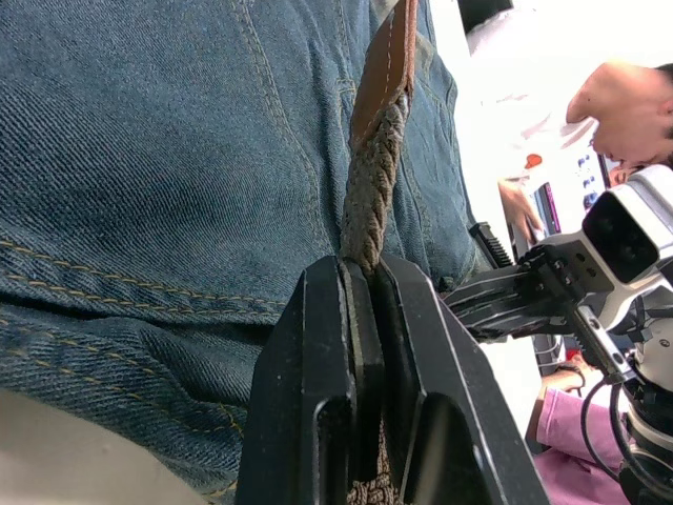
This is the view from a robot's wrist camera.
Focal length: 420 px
Q1. What's the distance from my viewpoint to point x=361, y=230?
A1. 3.4 inches.

Q2. Guess how far point x=75, y=374 is from the lens.
A2. 3.4 inches.

Q3. At what distance from the camera does point x=270, y=192 appear?
A3. 6.8 inches.

Q4. Would you say point x=35, y=62 sits under 7 inches away from the camera? Yes or no?
A4. Yes.

Q5. Which of these is closer to the viewer: point x=16, y=126 or point x=270, y=242?
A5. Point x=16, y=126.

Q6. Give the depth of point x=232, y=348 relative to the camera.
A6. 5.1 inches.

